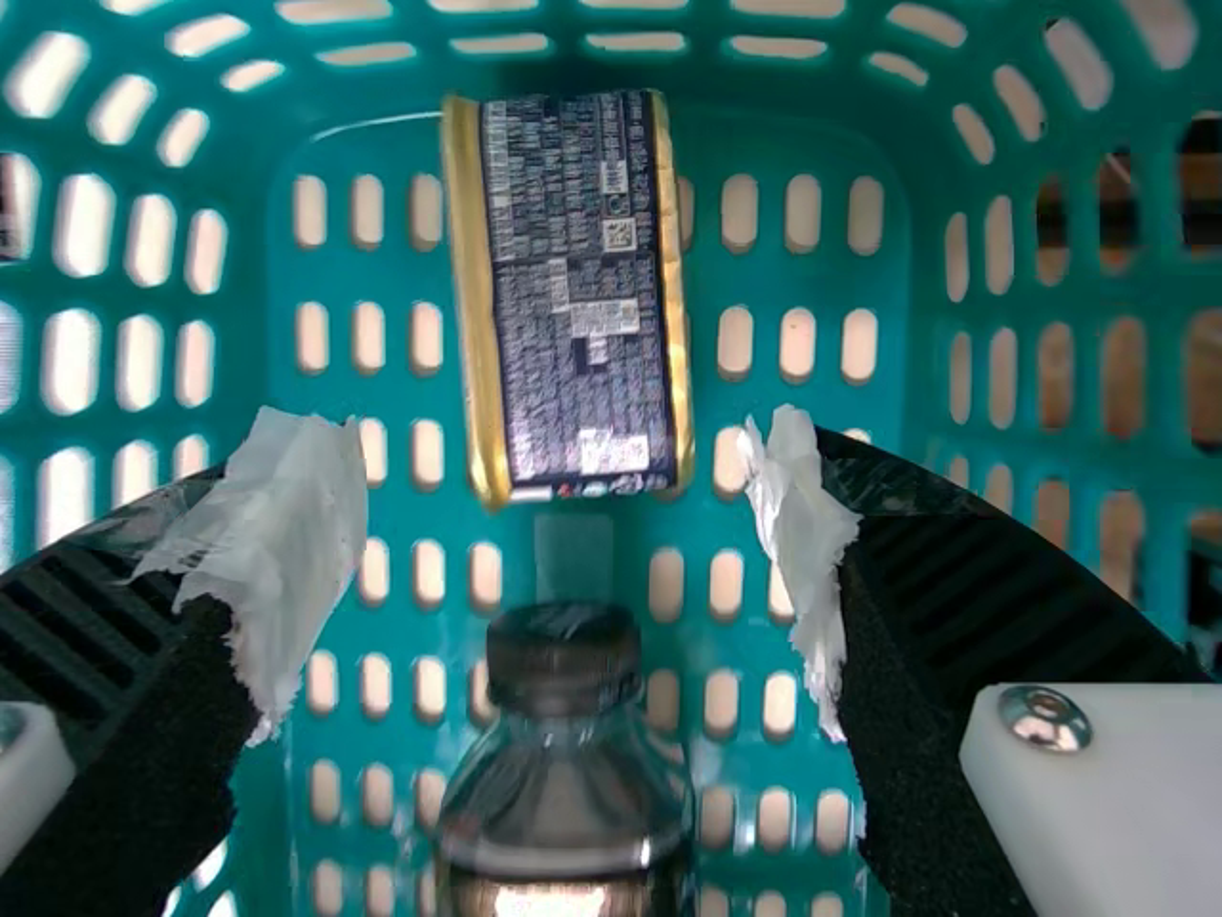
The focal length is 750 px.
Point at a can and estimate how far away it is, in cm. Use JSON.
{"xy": [585, 295], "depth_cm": 17.3}
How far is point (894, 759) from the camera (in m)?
0.082
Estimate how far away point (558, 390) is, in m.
0.176
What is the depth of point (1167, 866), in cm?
5.6
